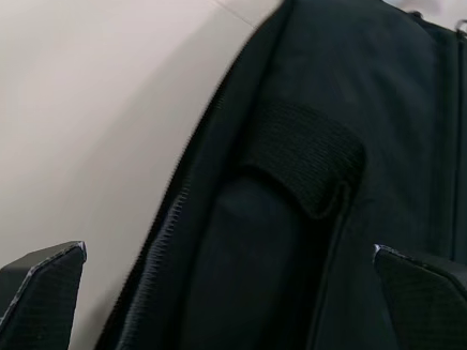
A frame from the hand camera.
The handle strap at (303, 157): how wide?
Options: 45 millimetres | 73 millimetres | 190 millimetres | 117 millimetres
45 millimetres
Can you tell how far the handle strap at (303, 157) is from the camera?
Options: 43 millimetres | 150 millimetres | 281 millimetres | 80 millimetres
150 millimetres
